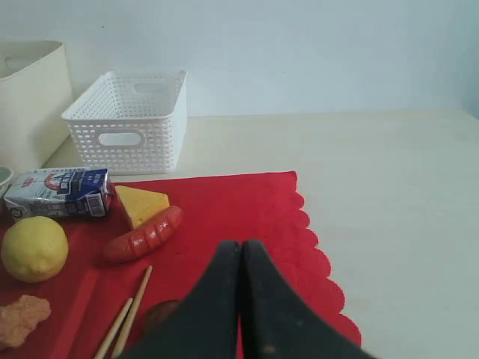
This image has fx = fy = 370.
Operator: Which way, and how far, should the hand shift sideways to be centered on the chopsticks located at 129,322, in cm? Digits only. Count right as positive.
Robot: -9.1
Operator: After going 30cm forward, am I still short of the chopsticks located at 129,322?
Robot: No.
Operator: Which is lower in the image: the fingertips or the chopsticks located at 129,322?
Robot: The chopsticks located at 129,322.
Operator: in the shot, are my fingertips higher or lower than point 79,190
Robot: Lower.
